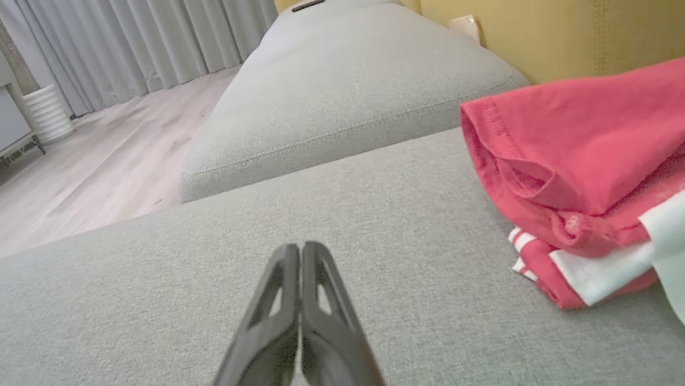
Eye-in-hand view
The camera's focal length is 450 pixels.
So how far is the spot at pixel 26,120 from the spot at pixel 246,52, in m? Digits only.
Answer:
1.72
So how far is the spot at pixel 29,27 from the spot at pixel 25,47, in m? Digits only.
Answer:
0.24
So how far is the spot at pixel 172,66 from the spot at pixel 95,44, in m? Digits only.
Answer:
0.64
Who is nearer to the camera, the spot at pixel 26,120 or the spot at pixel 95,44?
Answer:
spot at pixel 26,120
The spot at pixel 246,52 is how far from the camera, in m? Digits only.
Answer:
3.70
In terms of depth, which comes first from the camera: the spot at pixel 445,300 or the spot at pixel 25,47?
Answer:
spot at pixel 445,300
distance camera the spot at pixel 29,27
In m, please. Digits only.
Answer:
3.50
